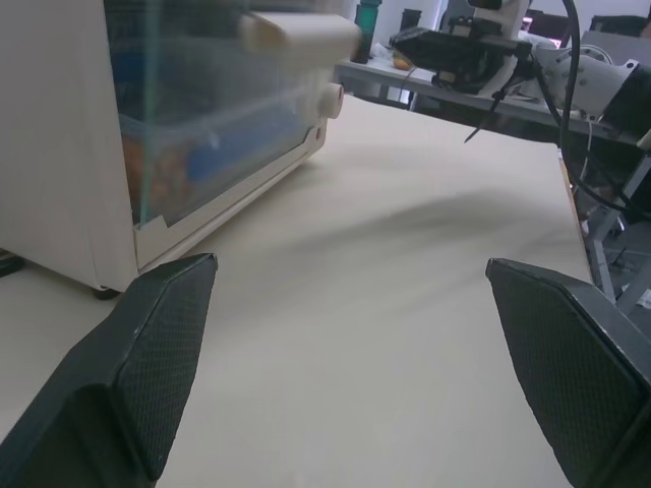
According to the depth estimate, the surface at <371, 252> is 334 mm from the camera.
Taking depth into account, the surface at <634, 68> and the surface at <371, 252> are 278 mm apart.
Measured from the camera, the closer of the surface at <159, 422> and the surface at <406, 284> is the surface at <159, 422>.
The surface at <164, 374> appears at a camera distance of 70 mm.
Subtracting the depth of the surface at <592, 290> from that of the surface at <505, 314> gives 20 mm.
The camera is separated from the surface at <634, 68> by 342 mm.
